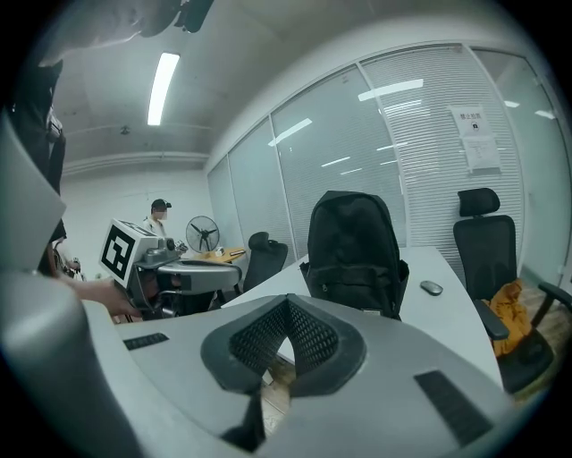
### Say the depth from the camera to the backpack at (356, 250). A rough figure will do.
36 centimetres

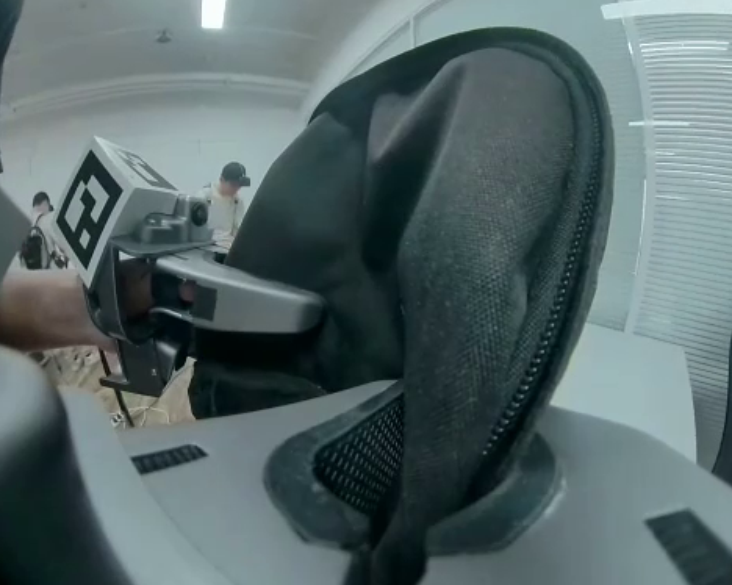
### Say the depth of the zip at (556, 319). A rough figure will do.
5 centimetres

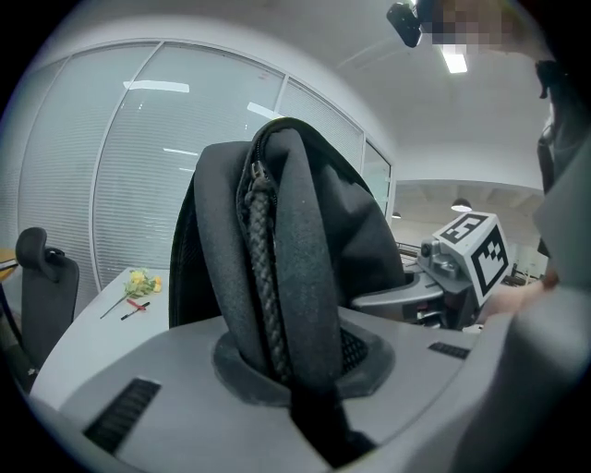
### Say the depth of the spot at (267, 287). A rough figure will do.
7 centimetres

